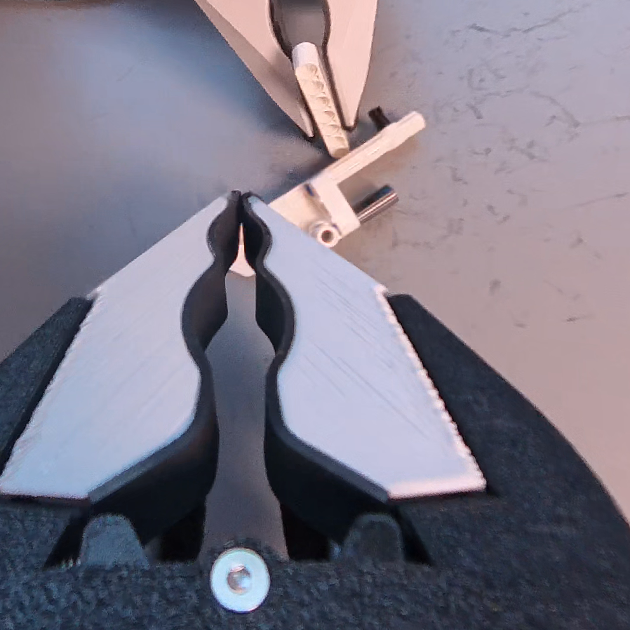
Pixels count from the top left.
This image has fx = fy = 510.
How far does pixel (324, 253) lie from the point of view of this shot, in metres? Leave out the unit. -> 0.109
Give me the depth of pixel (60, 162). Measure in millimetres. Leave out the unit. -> 220
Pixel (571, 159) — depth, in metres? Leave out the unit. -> 0.180
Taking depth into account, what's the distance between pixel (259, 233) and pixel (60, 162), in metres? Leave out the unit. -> 0.158
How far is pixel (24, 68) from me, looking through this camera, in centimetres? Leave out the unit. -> 24.0
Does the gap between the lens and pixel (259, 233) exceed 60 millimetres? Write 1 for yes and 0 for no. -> 1
